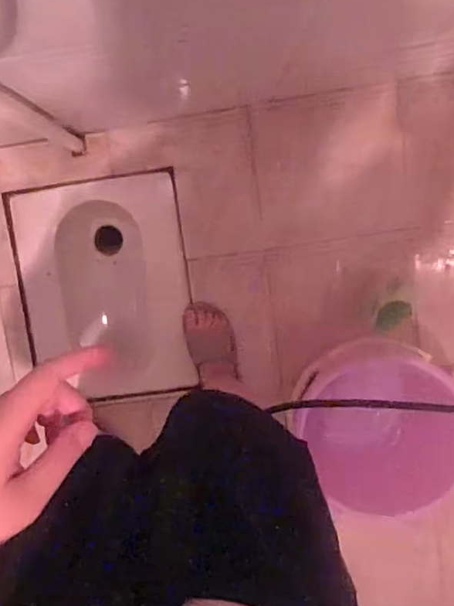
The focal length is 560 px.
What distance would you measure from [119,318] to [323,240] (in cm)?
58.4

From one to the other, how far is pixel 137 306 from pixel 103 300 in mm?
99

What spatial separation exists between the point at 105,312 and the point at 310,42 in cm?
82.9

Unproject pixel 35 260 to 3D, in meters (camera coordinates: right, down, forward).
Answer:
(-0.492, -0.110, 1.375)

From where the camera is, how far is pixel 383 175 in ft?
4.415

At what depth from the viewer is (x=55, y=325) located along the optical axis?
143.7cm

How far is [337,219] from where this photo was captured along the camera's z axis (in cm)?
136.4

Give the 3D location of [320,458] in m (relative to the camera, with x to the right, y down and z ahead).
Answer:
(0.210, 0.359, 1.314)

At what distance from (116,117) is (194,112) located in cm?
18.0

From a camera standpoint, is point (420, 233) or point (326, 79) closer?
point (326, 79)

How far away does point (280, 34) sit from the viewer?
121.5 cm

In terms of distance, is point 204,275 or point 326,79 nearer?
point 326,79

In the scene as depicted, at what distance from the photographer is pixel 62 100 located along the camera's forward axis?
119.9cm

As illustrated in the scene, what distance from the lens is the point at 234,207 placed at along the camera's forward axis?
136.6cm

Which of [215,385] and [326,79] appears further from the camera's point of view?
[215,385]

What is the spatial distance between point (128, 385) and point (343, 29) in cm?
101.8

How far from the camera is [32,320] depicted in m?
1.403

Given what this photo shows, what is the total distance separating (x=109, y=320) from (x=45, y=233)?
0.964ft

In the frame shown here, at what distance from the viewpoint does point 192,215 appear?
53.86 inches

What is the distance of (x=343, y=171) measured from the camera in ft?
4.368

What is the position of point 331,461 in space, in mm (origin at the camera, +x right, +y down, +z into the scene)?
(234, 362, 1309)
